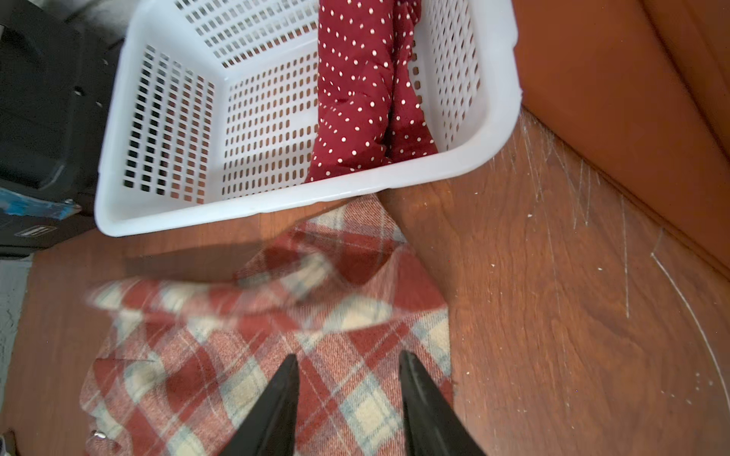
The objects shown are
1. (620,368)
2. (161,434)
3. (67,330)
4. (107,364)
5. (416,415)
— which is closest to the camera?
(416,415)

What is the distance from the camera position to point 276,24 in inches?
11.82

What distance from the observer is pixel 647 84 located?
0.181m

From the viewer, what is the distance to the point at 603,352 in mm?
178

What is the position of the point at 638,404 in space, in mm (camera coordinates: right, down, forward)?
(186, 109, 168)

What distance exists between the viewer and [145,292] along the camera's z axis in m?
0.289

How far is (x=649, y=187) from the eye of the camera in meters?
0.176

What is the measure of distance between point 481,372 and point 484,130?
17.0cm

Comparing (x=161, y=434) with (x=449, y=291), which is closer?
(x=449, y=291)

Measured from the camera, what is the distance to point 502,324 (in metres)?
0.202

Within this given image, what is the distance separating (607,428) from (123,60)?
1.716ft

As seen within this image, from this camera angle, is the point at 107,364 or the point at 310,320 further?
the point at 107,364

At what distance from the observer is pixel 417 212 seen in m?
0.241

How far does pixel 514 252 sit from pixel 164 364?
15.59 inches

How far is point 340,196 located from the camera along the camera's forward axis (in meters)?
0.160

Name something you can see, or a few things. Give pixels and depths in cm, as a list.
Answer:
- dark red polka-dot skirt (356, 98): 21.8 cm
- cloth (236, 374): 27.2 cm
- white basket (277, 201): 17.4 cm

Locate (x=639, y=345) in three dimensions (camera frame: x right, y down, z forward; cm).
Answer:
(19.2, 7.5, 17.3)

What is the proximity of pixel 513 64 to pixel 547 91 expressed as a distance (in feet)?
0.366
